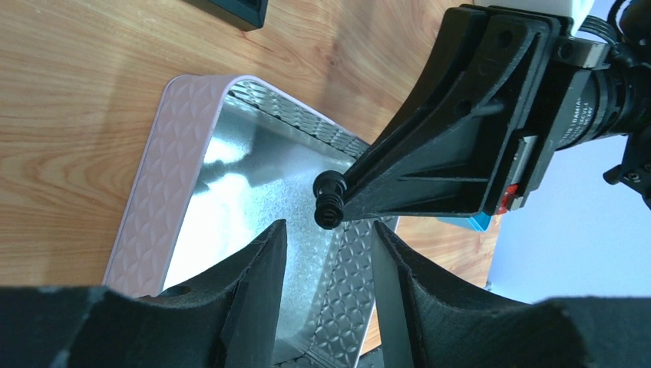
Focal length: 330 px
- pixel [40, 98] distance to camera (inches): 4.8
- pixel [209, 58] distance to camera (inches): 6.6
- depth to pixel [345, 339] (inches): 10.3
